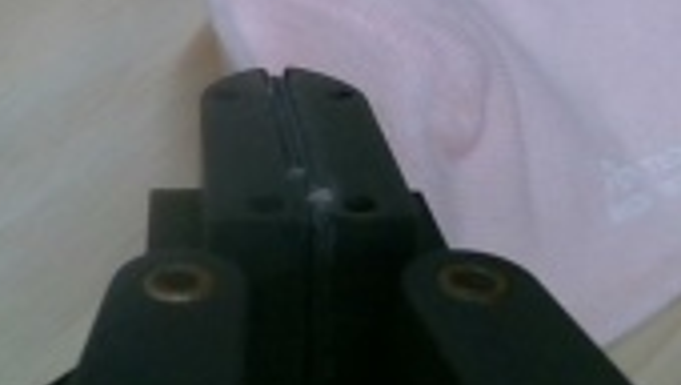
How far is the surface at (226, 134) from where the picture was taken?
0.09 metres
Which is the more faraway one, the surface at (426, 318) or the surface at (650, 306)?
the surface at (650, 306)
How far into the scene is the surface at (262, 298), counting from the camera?
0.08 metres
Is the surface at (14, 286) at less than 0.3 metres from the camera?
yep
What distance is there between the surface at (226, 134) and the surface at (594, 106)?
0.08 metres
Can you tell how far the surface at (594, 106) is from the camera?
0.15 metres
